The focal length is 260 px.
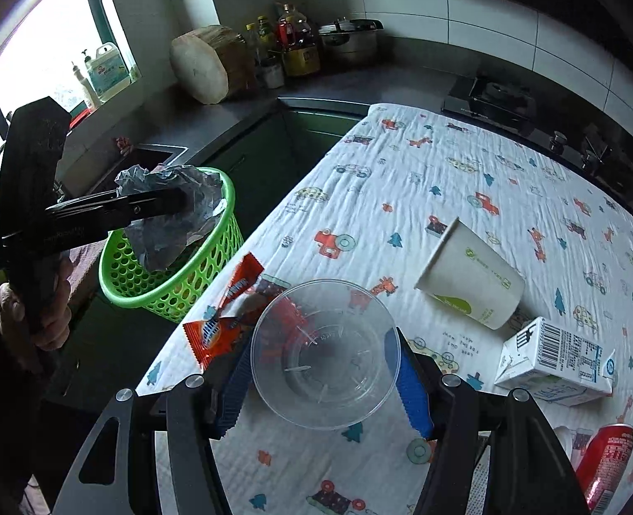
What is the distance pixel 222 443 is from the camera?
17.1 centimetres

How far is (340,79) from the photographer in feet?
2.13

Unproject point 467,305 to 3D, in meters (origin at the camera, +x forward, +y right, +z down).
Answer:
(0.174, 0.119, 0.037)

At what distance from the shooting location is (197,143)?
1.771ft

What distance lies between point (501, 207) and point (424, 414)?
1.019 ft

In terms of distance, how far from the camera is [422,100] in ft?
1.66

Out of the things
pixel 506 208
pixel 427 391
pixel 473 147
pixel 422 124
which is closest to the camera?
pixel 427 391

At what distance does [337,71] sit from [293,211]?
72.7cm

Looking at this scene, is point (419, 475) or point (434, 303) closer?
point (419, 475)

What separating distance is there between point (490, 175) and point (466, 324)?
0.805ft

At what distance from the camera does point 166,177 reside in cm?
16.4

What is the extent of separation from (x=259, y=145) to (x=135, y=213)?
1.957ft

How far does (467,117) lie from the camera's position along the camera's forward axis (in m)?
0.43

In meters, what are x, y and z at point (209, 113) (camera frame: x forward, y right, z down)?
(0.668, -0.341, -0.459)

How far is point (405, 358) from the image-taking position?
0.09 meters

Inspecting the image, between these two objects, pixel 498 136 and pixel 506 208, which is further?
pixel 498 136

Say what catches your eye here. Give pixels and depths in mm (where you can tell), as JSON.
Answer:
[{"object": "patterned tablecloth", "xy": [466, 183], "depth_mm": 296}, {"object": "orange snack wrapper", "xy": [221, 325], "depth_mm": 205}, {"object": "clear plastic bowl", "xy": [325, 354]}]

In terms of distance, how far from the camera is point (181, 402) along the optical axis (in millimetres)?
61
